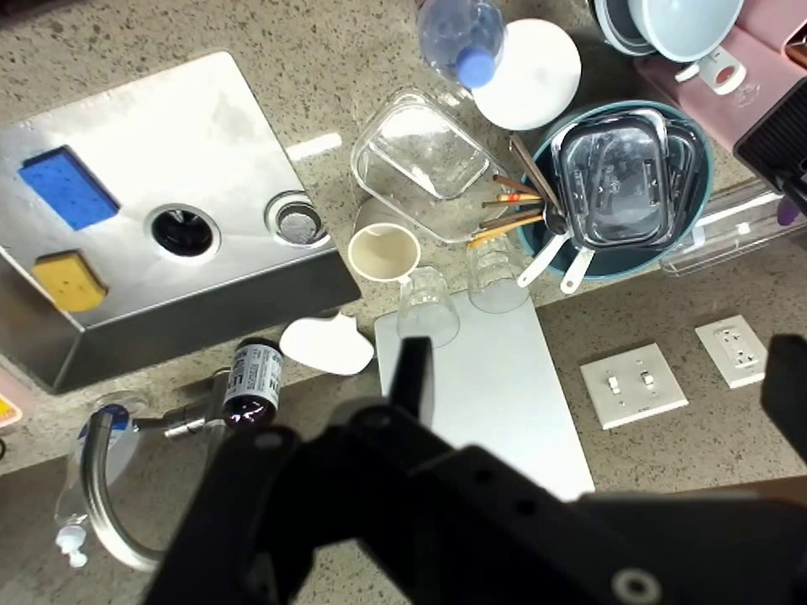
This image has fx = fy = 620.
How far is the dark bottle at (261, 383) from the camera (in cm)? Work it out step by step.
True size ≈ 7.2 cm
Edges: (228, 380), (280, 386)
Size in the image = √((280 - 228)² + (386 - 380)²) = 52 px
Depth = focal length · true size / size in the image = 620 · 7.2 / 52 = 85.8 cm
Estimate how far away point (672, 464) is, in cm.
74.5
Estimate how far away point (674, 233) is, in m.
0.810
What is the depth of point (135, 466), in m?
0.964
